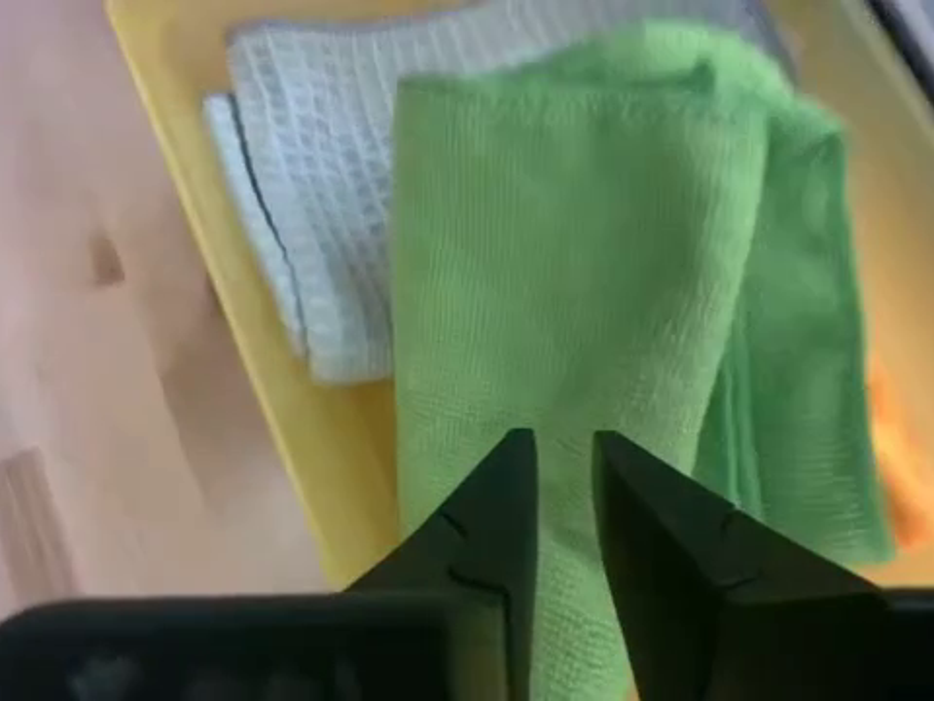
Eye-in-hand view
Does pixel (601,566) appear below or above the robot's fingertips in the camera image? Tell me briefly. In the camera image, pixel (601,566) is below the robot's fingertips.
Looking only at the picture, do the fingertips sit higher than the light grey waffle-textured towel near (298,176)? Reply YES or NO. NO.
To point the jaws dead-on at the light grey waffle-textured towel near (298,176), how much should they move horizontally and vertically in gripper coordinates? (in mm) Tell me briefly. Shift 78 millimetres to the left and 39 millimetres up.
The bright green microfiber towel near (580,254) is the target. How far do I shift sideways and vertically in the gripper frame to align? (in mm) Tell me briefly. Move 3 millimetres to the right and 27 millimetres up.
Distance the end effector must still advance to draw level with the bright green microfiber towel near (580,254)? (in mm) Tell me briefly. Around 43 millimetres forward.
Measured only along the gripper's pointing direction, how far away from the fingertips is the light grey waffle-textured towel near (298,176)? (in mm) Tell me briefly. Roughly 101 millimetres ahead of the tips.
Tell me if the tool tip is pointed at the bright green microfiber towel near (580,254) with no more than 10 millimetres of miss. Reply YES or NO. NO.
